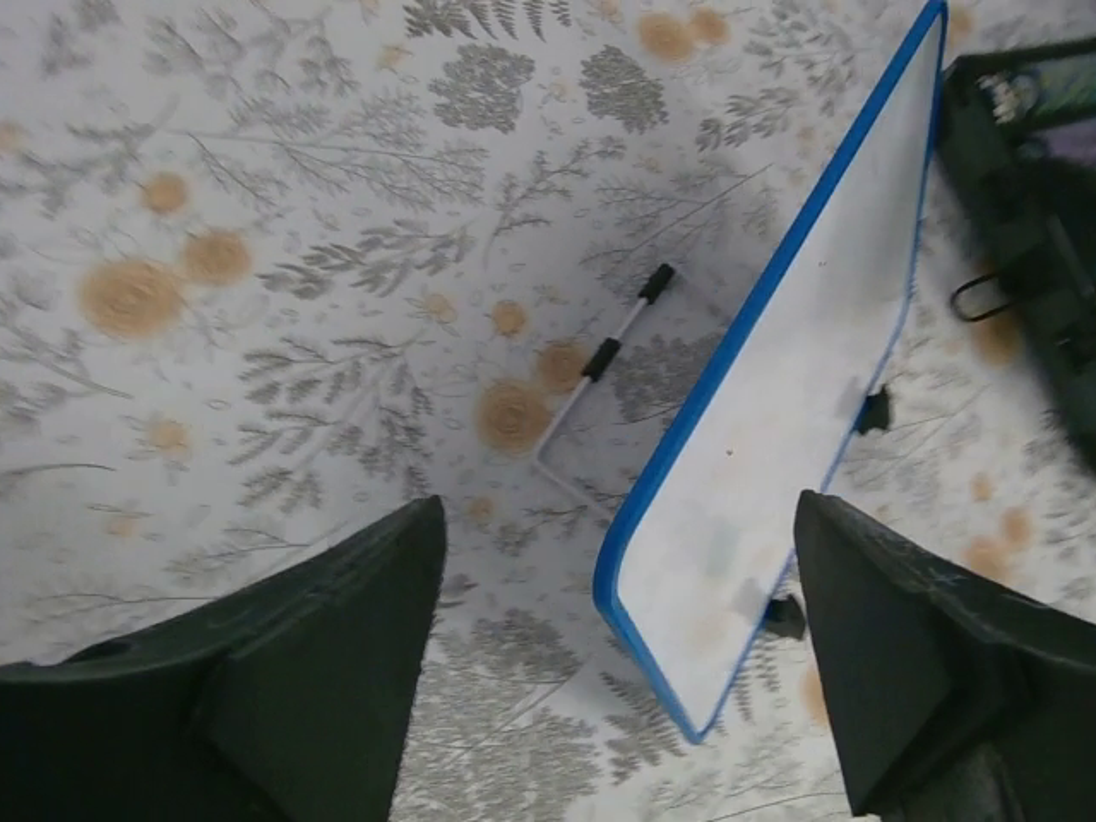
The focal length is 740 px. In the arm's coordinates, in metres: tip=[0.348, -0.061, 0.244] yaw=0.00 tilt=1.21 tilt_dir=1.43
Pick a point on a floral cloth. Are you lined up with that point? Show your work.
Floral cloth: pixel (293, 223)
Going straight down, the gripper lands at: (462, 595)
Gap right in the image ≈ -0.099 m
Gap up in the image ≈ 0.178 m
Image right, in the arm's axes = (cos(yaw), sin(yaw)) = (cos(0.00), sin(0.00)) = (1.000, 0.000)
Image up, in the arm's axes = (-sin(yaw), cos(yaw)) = (0.000, 1.000)
Move = gap right * image right + gap up * image up = -0.099 * (1.000, 0.000) + 0.178 * (0.000, 1.000) = (-0.099, 0.178) m
Target = tip + move = (0.348, -0.061) + (-0.099, 0.178) = (0.249, 0.117) m
Length of the move = sqrt((-0.099)^2 + 0.178^2) = 0.204 m
Lined up (within 0.02 m)? 0.204 >= 0.02, so no
